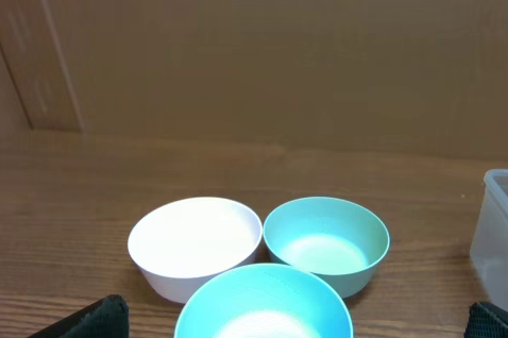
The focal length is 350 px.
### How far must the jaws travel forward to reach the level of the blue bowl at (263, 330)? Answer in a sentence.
To be level with the blue bowl at (263, 330), the gripper must still advance 5.1 inches.

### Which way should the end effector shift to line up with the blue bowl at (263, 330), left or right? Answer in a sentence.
The side of the gripper that the blue bowl at (263, 330) is on is the left.

